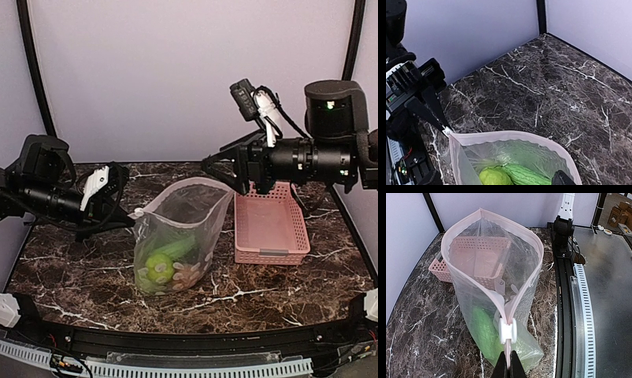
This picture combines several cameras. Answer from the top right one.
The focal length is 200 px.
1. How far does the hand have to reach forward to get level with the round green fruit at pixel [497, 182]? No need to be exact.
17 centimeters
